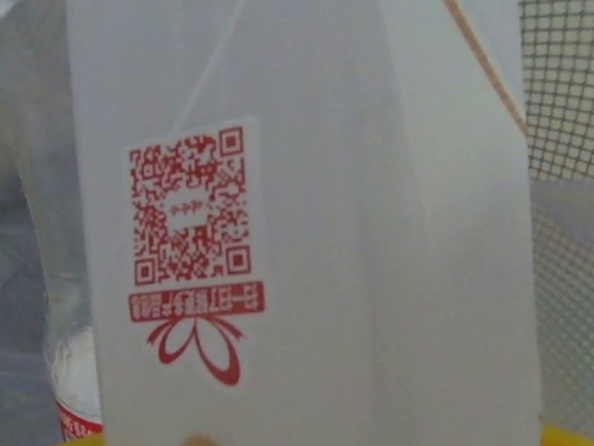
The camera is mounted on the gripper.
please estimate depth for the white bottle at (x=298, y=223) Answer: 2.3 in
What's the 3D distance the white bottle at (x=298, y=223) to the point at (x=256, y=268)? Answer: 0.3 in
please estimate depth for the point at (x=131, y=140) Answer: 2.6 in
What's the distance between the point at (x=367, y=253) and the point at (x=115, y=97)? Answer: 1.4 in
